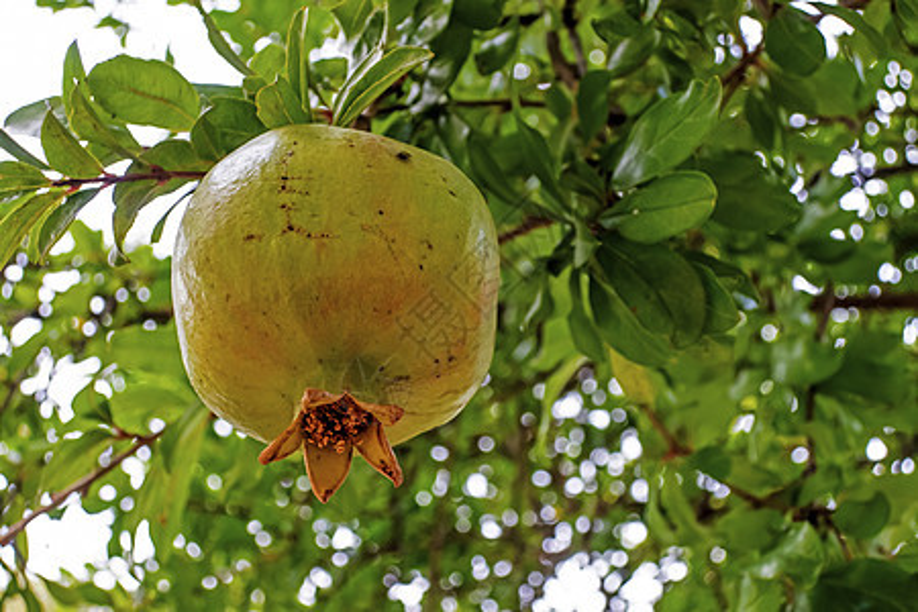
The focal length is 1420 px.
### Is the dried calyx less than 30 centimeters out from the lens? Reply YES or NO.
NO

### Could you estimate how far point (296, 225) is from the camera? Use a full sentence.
Point (296, 225) appears at a camera distance of 35.9 centimeters.

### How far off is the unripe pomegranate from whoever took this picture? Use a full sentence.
Seen from the camera, the unripe pomegranate lies at a depth of 35.7 centimeters.

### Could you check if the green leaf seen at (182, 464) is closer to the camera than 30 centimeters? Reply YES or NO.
NO

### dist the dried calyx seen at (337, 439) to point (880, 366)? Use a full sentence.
The dried calyx seen at (337, 439) and point (880, 366) are 32.7 centimeters apart.

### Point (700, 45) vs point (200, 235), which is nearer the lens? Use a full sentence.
Between point (700, 45) and point (200, 235), the one closer to the camera is point (200, 235).

